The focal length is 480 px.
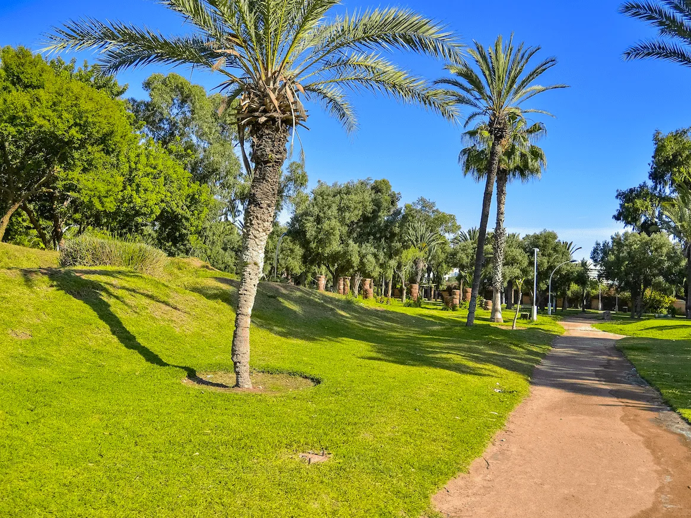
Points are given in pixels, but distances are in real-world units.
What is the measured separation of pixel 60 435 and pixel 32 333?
14.1 feet

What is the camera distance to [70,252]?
555 inches

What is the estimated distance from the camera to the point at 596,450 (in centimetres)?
583

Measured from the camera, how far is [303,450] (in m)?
5.11

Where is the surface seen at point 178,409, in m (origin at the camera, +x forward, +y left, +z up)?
(6.09, 2.08, -1.88)

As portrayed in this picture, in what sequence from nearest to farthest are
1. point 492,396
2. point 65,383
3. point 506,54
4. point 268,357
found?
point 65,383, point 492,396, point 268,357, point 506,54

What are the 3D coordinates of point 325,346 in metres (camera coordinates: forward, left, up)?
(13.09, 0.52, -2.38)

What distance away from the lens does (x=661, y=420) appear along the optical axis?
7244 mm

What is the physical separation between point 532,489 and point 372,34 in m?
7.72

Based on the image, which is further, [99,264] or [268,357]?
[99,264]

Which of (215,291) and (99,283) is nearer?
(99,283)

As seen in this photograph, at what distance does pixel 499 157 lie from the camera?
2406 cm

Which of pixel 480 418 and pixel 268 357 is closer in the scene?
pixel 480 418

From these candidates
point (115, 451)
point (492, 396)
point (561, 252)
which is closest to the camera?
point (115, 451)

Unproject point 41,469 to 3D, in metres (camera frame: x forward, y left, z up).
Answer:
(4.05, 2.49, -1.73)

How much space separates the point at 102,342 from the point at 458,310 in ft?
103

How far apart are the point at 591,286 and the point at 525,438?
7386 cm

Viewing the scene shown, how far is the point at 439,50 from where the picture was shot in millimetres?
8807

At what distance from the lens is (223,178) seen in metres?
34.5

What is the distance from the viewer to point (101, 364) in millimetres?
7942

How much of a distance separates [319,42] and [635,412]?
8.54 meters

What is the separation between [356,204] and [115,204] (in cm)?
2600

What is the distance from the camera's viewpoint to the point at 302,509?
153 inches
